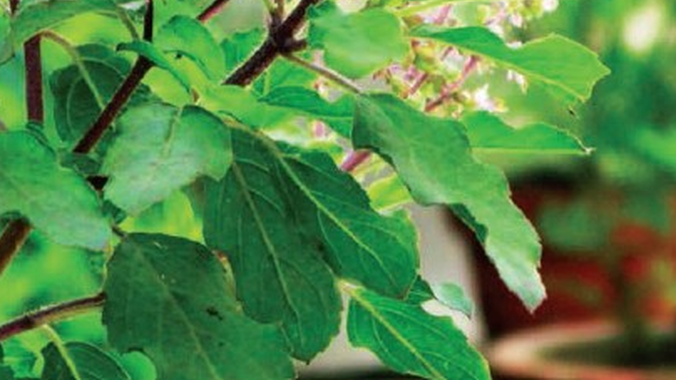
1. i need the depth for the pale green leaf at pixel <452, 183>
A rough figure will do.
38cm.
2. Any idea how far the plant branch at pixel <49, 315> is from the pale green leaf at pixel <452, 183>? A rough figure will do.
8cm.
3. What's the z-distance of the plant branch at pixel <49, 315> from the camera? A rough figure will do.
42cm.
